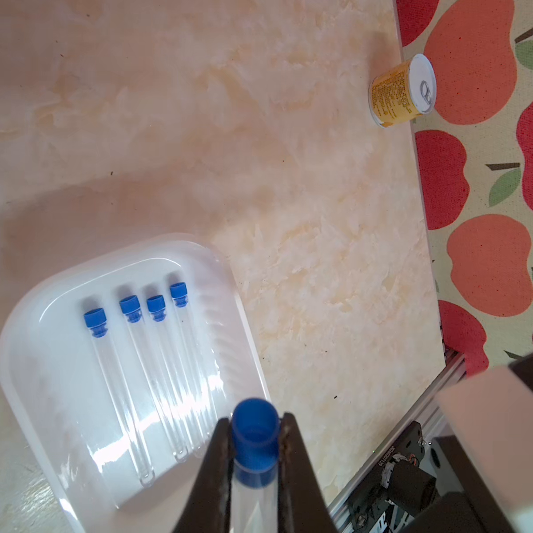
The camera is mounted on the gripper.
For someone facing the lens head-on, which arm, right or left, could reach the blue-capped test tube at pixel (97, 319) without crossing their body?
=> Right.
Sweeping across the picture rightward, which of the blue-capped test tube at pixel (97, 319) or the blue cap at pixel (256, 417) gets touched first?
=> The blue-capped test tube.
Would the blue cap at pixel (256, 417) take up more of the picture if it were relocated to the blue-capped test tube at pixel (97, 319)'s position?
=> No.
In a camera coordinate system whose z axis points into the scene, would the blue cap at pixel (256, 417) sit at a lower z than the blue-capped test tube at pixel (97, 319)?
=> Yes.
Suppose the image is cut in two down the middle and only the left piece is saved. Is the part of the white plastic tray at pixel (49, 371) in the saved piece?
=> Yes.
